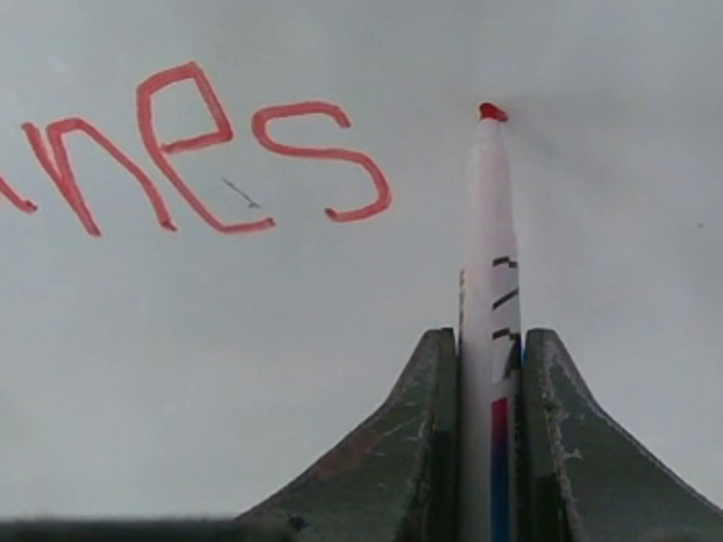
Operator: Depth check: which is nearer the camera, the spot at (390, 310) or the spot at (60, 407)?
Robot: The spot at (390, 310).
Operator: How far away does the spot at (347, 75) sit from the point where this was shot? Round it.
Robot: 18 centimetres.
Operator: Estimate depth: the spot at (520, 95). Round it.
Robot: 17 centimetres.
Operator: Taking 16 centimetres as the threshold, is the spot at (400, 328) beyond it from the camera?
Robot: Yes.
